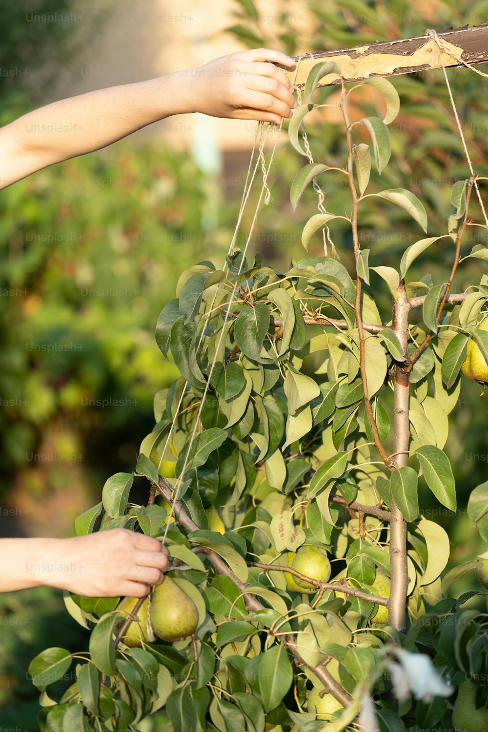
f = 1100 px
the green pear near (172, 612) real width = 6.7 cm
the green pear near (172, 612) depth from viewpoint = 115.0 cm
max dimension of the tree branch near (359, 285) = 44.3 cm
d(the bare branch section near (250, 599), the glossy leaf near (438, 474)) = 25.9 cm
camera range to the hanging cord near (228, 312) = 130.9 cm
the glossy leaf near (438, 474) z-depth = 124.8 cm
